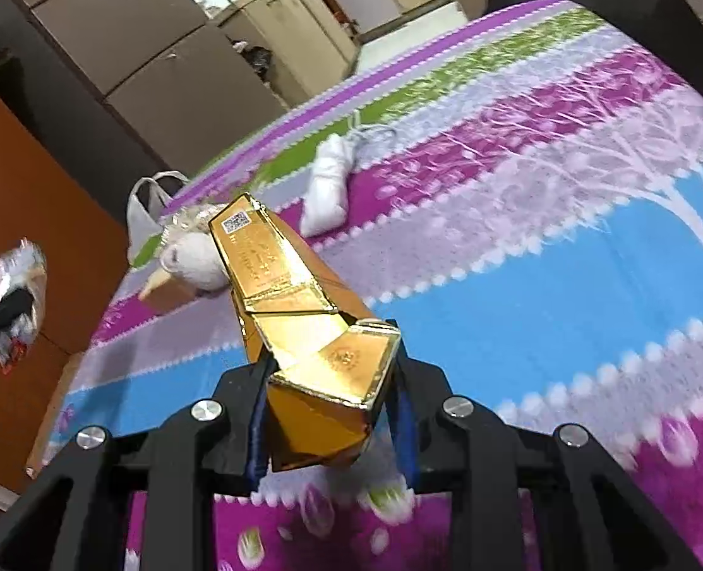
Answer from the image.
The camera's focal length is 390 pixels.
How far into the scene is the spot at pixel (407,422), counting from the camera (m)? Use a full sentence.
The distance between the lens and the spot at pixel (407,422) is 0.082 meters.
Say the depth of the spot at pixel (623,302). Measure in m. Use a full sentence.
The z-distance from the camera to the spot at pixel (623,302) is 0.110 meters.
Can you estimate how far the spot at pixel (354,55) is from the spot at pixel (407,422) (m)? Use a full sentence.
A straight line from the spot at pixel (407,422) to the spot at pixel (354,55) would be 2.889 meters long.
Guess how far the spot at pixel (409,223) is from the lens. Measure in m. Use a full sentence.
The camera is separated from the spot at pixel (409,223) by 0.200 meters.
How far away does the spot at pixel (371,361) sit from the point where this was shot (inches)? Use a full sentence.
From the viewpoint of this photo, the spot at pixel (371,361) is 3.9 inches away.
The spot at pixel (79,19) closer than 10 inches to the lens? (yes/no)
no
